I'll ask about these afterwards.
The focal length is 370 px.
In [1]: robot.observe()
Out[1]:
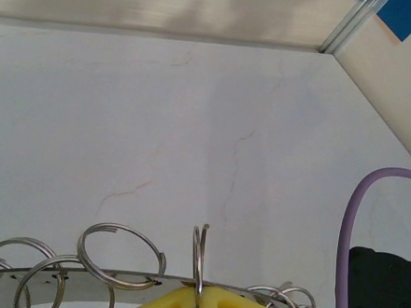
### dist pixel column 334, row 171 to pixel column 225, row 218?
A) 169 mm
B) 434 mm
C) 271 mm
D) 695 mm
C)

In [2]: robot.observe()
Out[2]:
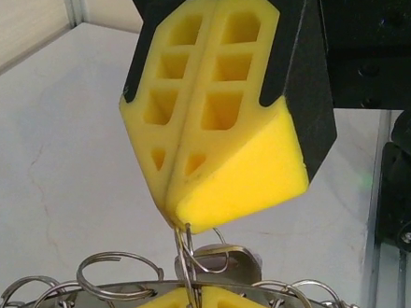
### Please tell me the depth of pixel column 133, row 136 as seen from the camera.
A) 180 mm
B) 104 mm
B)

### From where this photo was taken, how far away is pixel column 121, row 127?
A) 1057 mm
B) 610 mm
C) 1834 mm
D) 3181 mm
B)

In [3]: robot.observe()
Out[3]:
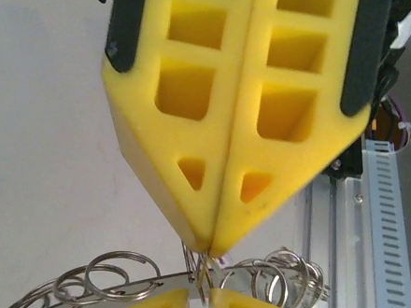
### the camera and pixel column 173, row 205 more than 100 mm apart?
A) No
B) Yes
A)

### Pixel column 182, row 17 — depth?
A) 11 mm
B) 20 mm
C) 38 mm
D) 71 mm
D)

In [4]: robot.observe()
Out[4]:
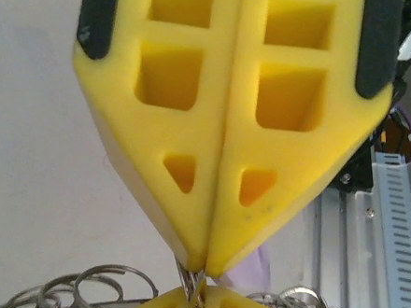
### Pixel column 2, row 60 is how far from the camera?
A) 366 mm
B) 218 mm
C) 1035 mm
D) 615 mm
D)

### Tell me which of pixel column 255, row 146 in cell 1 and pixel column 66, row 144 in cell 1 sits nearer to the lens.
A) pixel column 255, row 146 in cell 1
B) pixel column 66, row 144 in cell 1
B)

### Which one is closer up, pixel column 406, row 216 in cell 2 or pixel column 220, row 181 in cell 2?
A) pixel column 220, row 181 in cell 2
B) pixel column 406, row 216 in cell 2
A)

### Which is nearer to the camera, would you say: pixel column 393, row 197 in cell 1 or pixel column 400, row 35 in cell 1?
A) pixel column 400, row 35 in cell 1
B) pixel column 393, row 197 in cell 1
B)

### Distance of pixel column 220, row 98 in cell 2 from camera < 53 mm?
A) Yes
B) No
B)

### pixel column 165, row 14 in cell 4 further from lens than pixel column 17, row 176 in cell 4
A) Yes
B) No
B)

